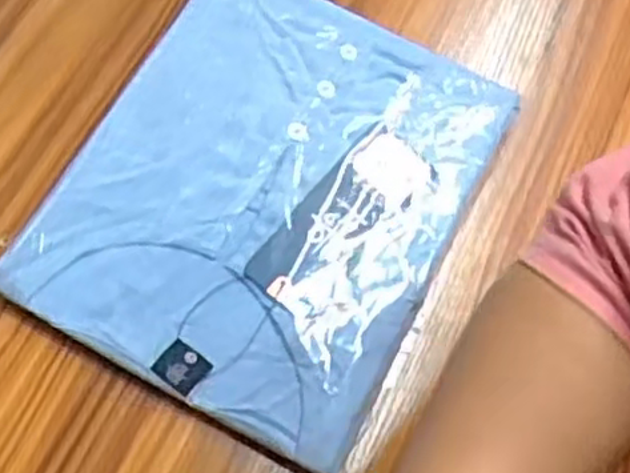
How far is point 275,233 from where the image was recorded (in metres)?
0.480

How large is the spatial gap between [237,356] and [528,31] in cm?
29.7

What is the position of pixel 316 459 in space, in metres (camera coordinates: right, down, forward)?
(0.001, 0.114, 0.447)

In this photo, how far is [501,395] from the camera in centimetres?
28.5

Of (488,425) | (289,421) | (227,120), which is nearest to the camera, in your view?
(488,425)

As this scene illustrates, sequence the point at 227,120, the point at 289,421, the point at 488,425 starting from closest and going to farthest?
the point at 488,425 → the point at 289,421 → the point at 227,120

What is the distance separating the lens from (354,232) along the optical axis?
0.482m

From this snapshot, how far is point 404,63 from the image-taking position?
0.532m

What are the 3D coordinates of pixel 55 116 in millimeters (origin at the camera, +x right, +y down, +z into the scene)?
(-163, -75, 536)

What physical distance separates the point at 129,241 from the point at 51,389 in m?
0.091

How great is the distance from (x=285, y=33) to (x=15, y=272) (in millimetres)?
213

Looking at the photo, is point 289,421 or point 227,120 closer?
point 289,421

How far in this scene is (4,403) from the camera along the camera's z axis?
46.8cm

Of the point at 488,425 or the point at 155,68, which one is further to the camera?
the point at 155,68

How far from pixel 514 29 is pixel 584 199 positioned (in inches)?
11.46

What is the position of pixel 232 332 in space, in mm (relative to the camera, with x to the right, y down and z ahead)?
(-44, 51, 465)

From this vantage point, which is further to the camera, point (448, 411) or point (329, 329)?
point (329, 329)

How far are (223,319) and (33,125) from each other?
0.179 metres

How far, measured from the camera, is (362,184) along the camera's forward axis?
1.605 feet

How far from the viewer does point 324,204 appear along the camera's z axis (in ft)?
1.594

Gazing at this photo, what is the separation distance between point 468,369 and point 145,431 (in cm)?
22.6

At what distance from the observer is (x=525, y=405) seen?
282 mm

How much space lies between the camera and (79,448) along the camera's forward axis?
1.530 ft
